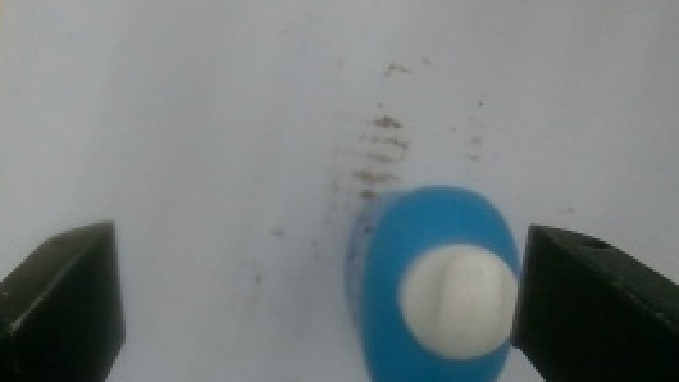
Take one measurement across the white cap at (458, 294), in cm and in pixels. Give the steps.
Real size ≈ 3.3 cm
Edges: (458, 244), (458, 357)
Size in the image = 357 - 244 = 113 px
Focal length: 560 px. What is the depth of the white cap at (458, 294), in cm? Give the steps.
Distance = focal length · real size / size in the image = 560 · 3.3 / 113 = 16.4 cm
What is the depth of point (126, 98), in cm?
35.6
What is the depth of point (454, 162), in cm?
33.6
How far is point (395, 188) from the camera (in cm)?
33.9
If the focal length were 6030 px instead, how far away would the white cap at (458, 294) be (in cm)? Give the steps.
Distance = focal length · real size / size in the image = 6030 · 3.3 / 113 = 176.1 cm
